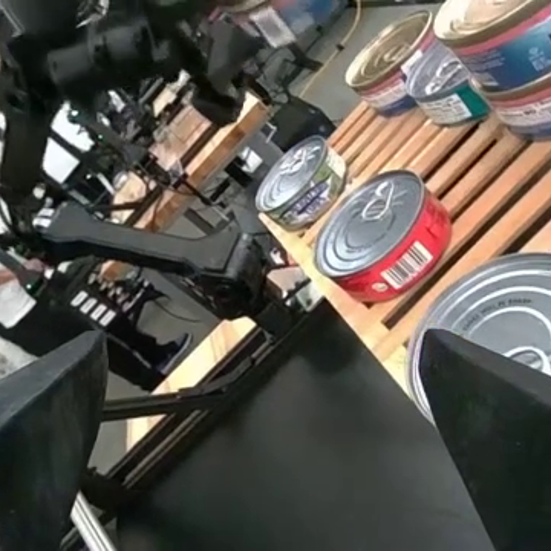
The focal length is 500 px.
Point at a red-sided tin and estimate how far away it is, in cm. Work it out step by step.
Pixel: (384, 233)
Edge pixels: (338, 285), (430, 193)
Size in pixels = √((430 − 338)² + (285 − 193)²) = 130 px
Physical size ≈ 7.6 cm
Depth = focal length × physical size / size in pixels = 500 × 7.6 / 130 = 29.2 cm
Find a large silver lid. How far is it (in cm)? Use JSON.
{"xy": [536, 345], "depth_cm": 18.8}
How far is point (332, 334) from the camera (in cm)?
60.8
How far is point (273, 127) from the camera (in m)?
1.963
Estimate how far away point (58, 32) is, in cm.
40.1
